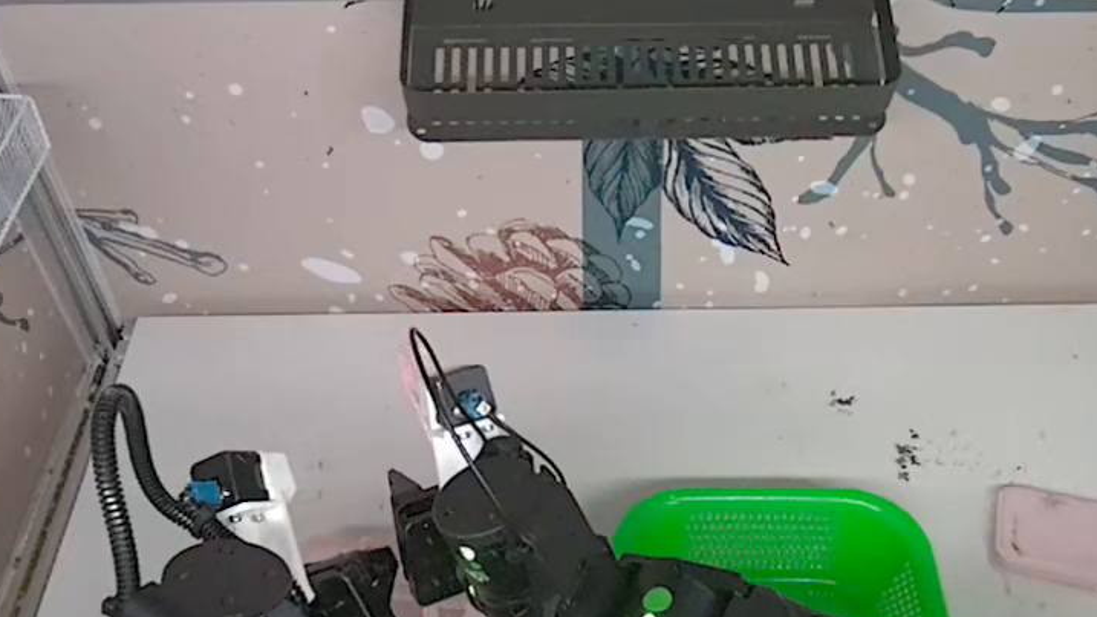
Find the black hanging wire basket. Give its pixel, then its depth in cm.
(467, 75), 96.3 cm
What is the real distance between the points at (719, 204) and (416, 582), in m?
0.66
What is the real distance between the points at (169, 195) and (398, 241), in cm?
24.3
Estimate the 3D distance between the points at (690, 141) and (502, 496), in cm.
67.8
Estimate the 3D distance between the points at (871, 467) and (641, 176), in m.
0.38
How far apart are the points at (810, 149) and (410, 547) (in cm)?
69.0
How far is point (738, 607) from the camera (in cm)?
56.1
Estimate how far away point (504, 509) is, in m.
0.56
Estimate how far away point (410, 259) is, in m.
1.24
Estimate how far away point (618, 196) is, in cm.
119.2
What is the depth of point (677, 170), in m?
1.17
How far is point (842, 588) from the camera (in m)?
1.01
